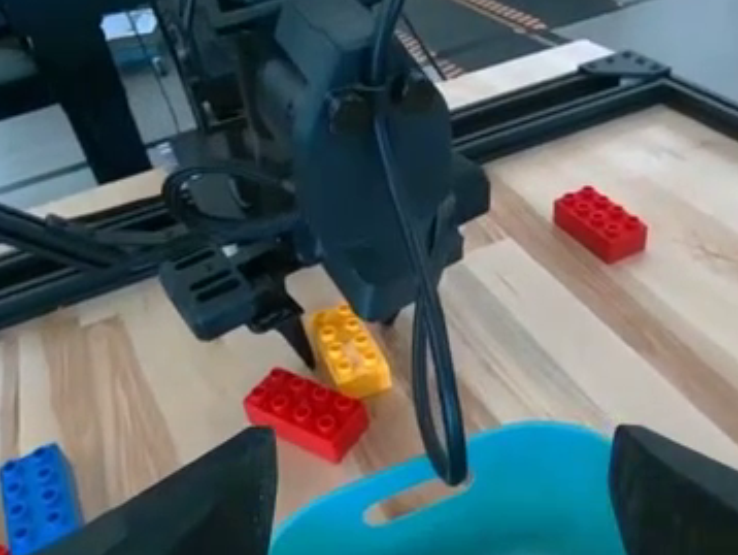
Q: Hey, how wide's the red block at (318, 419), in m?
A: 0.035 m
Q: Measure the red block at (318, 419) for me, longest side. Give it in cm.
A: 6.6 cm
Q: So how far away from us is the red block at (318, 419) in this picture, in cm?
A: 35.4 cm
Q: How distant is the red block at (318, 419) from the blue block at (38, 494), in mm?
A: 149 mm
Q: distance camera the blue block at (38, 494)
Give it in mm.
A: 343 mm
